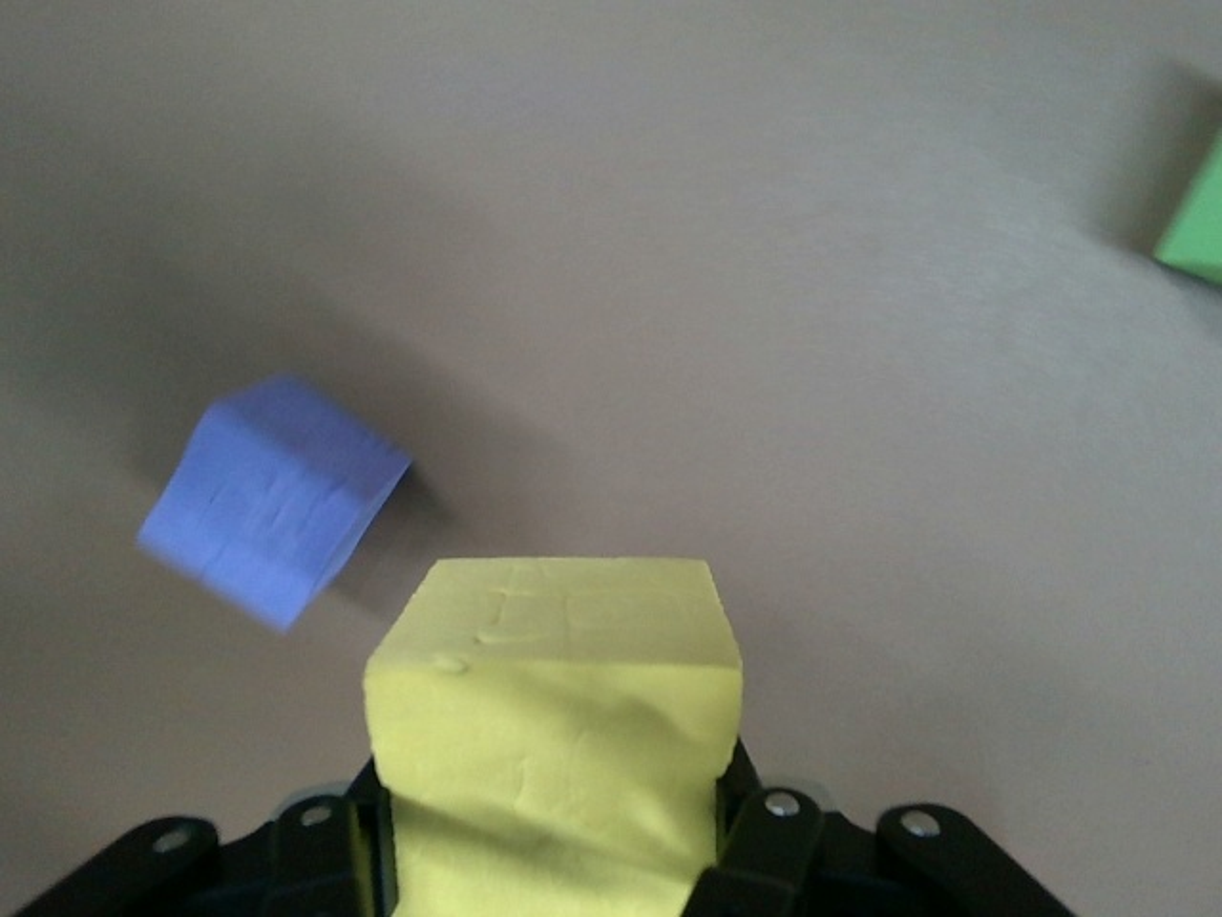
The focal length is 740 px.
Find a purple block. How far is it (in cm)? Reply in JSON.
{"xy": [277, 497], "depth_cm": 25.2}
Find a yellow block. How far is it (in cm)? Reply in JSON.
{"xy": [556, 671], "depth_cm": 11.6}
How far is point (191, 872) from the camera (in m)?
0.10
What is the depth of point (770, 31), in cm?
25.5
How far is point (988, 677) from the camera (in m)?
0.34
